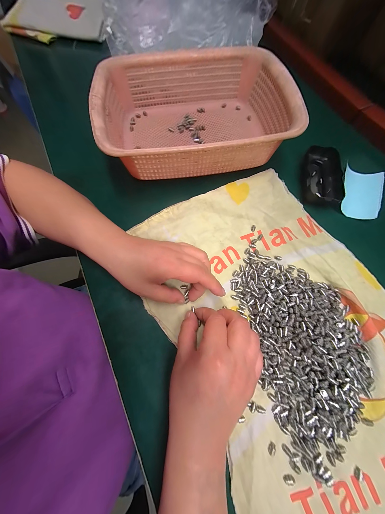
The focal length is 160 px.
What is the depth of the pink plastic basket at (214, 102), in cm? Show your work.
Edges: (90, 121), (304, 104)
Real size ≈ 36.1 cm
Size in the image = √((304 - 90)² + (121 - 104)²) = 215 px
Distance = focal length · real size / size in the image = 160 · 36.1 / 215 = 26.9 cm
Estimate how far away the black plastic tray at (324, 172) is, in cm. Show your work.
Edges: (321, 146), (321, 206)
Real size ≈ 10.1 cm
Size in the image = 206 - 146 = 60 px
Distance = focal length · real size / size in the image = 160 · 10.1 / 60 = 26.9 cm
